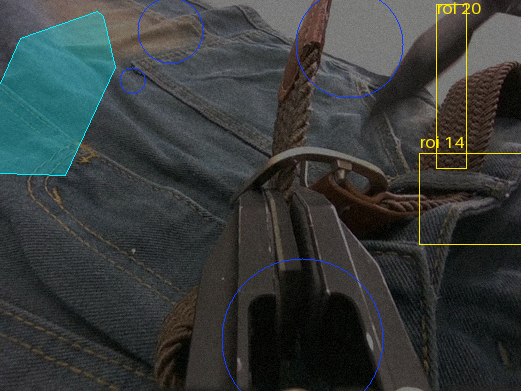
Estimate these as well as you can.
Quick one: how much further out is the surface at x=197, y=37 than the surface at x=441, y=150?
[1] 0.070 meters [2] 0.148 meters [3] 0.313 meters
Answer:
[2] 0.148 meters
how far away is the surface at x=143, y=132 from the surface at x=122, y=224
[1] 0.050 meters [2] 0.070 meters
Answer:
[2] 0.070 meters
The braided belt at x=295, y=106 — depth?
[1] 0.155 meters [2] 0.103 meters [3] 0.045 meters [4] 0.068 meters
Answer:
[2] 0.103 meters
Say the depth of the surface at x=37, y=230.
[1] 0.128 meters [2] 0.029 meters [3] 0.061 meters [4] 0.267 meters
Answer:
[1] 0.128 meters
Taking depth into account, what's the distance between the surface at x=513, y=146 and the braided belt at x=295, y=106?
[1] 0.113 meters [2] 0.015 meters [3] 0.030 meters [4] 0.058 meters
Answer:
[1] 0.113 meters
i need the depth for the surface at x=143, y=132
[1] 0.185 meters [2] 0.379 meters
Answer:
[1] 0.185 meters
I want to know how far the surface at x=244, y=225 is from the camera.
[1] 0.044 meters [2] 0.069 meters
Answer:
[2] 0.069 meters
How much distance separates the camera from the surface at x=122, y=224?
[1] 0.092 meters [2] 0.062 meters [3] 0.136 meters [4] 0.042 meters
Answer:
[3] 0.136 meters
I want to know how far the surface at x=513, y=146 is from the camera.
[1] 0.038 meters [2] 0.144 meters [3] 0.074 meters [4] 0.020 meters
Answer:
[2] 0.144 meters
